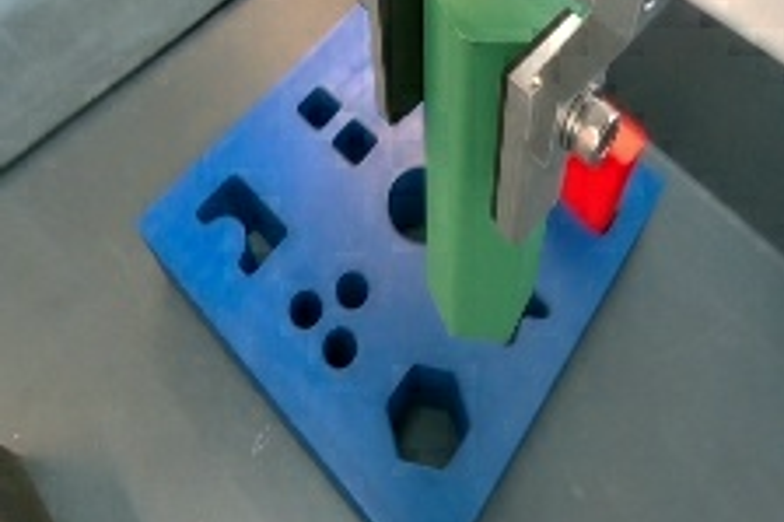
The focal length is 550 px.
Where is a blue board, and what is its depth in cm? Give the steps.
Location: (299, 239)
Opposite edges: (181, 180), (546, 387)
Span in pixels = sqrt((546 - 181)**2 + (387 - 180)**2) = 420 px
Actual span ~ 23.3 cm
Distance = focal length * actual span / span in pixels = 550 * 23.3 / 420 = 30.5 cm
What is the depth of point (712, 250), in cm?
38.0
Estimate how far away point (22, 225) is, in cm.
37.1
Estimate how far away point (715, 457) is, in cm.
32.4
